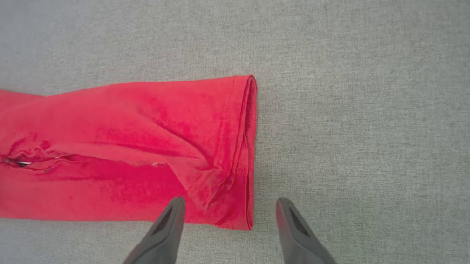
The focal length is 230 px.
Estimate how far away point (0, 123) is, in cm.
23.3
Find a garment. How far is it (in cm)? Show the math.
Position in the image: (110, 148)
Opposite edges: (91, 220), (93, 88)
Size in the image = √((93 - 91)² + (220 - 88)²) = 132 px
Physical size ≈ 12.0 cm
Distance = focal length × physical size / size in the image = 230 × 12.0 / 132 = 20.9 cm
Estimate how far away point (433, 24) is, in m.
0.170
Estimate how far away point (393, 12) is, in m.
0.179
